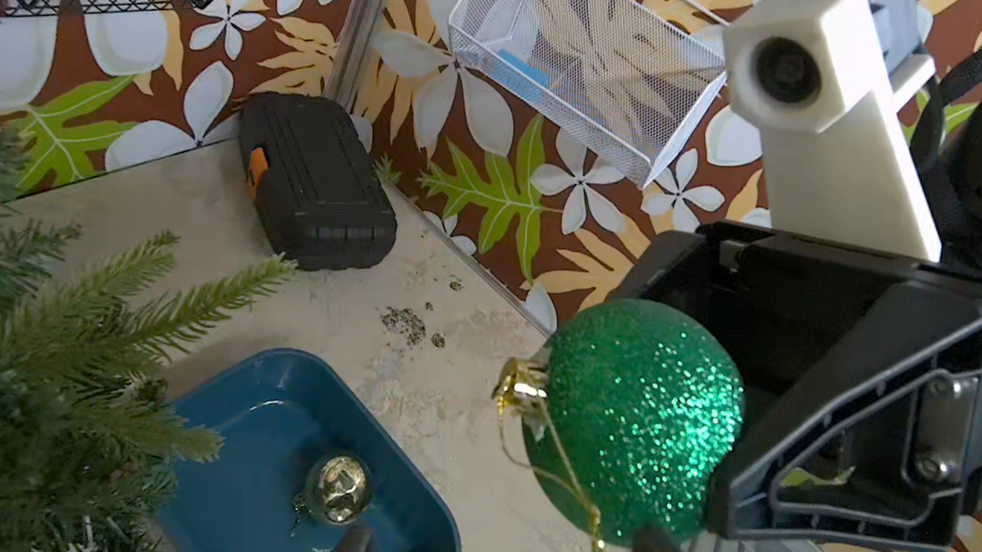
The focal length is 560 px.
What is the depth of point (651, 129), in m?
0.67
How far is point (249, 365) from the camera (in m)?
0.48
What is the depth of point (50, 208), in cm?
55.8
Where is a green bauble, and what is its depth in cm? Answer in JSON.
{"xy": [645, 384], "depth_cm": 12.6}
